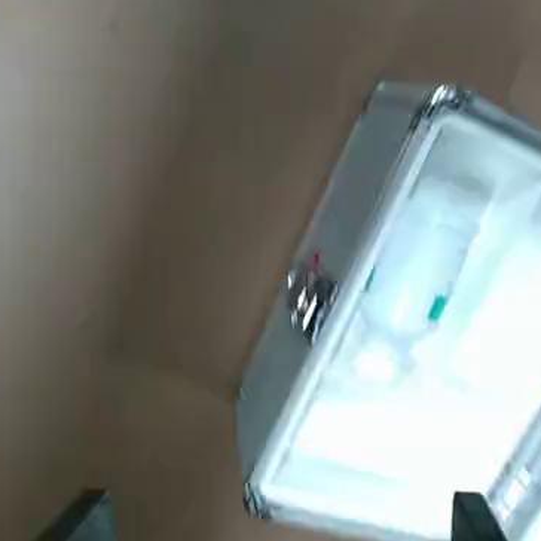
Prompt: How much approach distance remains between the fingertips and the open silver aluminium medical kit @ 462,351? No need to be exact. Spell it out.
Response: Sixteen centimetres.

Prompt: Determine the left-right offset of the open silver aluminium medical kit @ 462,351 from the fingertips. No need to be exact. Spell it out.
Response: Nine centimetres to the right.

Prompt: In the camera on the hand, the open silver aluminium medical kit @ 462,351 is how much up or down from the gripper center line? No need to be exact. Spell it out.
Response: One centimetre up.

